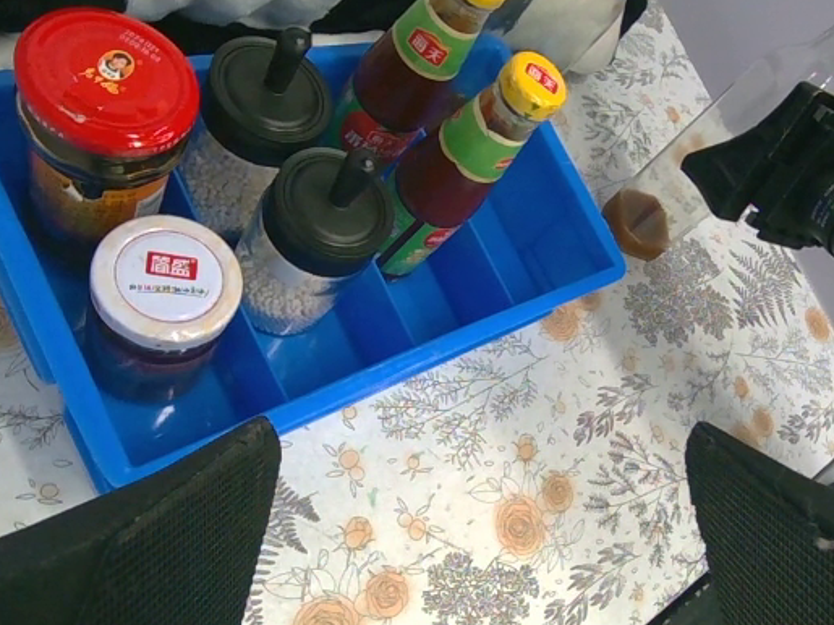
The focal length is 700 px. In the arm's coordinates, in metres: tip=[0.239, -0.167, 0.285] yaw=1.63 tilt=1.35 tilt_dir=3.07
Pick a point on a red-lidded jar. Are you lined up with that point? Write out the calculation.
Red-lidded jar: pixel (102, 72)
Where the gripper would land if it went straight down: (211, 568)
Error right in the image ≈ -0.099 m
Error up in the image ≈ 0.165 m
Image right, in the arm's axes = (cos(yaw), sin(yaw)) = (cos(1.63), sin(1.63)) = (-0.059, 0.998)
Image up, in the arm's axes = (-sin(yaw), cos(yaw)) = (-0.998, -0.059)
Move = error right × image right + error up × image up = -0.099 × (-0.059, 0.998) + 0.165 × (-0.998, -0.059) = (-0.159, -0.109) m
Goal = tip + move = (0.239, -0.167) + (-0.159, -0.109) = (0.080, -0.276) m
Length of the move = √((-0.159)² + (-0.109)²) = 0.193 m
Lined up (within 0.02 m)? 0.193 ≥ 0.02, so no
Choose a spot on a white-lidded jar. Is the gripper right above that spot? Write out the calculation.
White-lidded jar: pixel (164, 266)
Where the gripper would land if it went straight down: (211, 568)
Error right in the image ≈ -0.059 m
Error up in the image ≈ 0.112 m
Image right, in the arm's axes = (cos(yaw), sin(yaw)) = (cos(1.63), sin(1.63)) = (-0.059, 0.998)
Image up, in the arm's axes = (-sin(yaw), cos(yaw)) = (-0.998, -0.059)
Move = error right × image right + error up × image up = -0.059 × (-0.059, 0.998) + 0.112 × (-0.998, -0.059) = (-0.108, -0.065) m
Goal = tip + move = (0.239, -0.167) + (-0.108, -0.065) = (0.131, -0.232) m
Length of the move = √((-0.108)² + (-0.065)²) = 0.126 m
Lined up (within 0.02 m)? 0.126 ≥ 0.02, so no
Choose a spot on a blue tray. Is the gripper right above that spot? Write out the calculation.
Blue tray: pixel (531, 255)
Where the gripper would land if it went straight down: (211, 568)
Error right in the image ≈ 0.191 m
Error up in the image ≈ 0.243 m
Image right, in the arm's axes = (cos(yaw), sin(yaw)) = (cos(1.63), sin(1.63)) = (-0.059, 0.998)
Image up, in the arm's axes = (-sin(yaw), cos(yaw)) = (-0.998, -0.059)
Move = error right × image right + error up × image up = 0.191 × (-0.059, 0.998) + 0.243 × (-0.998, -0.059) = (-0.254, 0.176) m
Goal = tip + move = (0.239, -0.167) + (-0.254, 0.176) = (-0.015, 0.009) m
Length of the move = √((-0.254)² + 0.176²) = 0.309 m
Lined up (within 0.02 m)? 0.309 ≥ 0.02, so no
